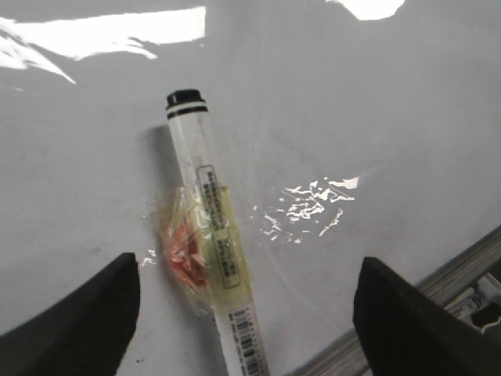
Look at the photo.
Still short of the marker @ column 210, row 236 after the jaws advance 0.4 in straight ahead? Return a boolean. True
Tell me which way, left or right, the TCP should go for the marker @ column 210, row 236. left
